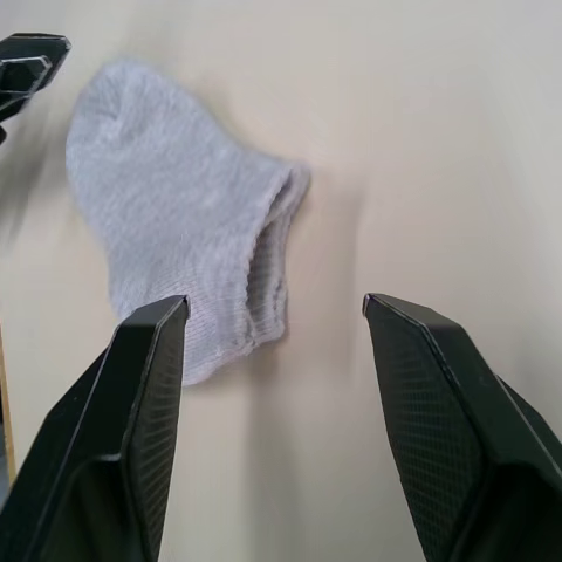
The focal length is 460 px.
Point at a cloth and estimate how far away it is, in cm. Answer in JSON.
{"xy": [189, 210], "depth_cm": 18.5}
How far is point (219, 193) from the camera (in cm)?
17.8
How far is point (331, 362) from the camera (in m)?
0.144
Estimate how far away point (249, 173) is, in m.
0.173
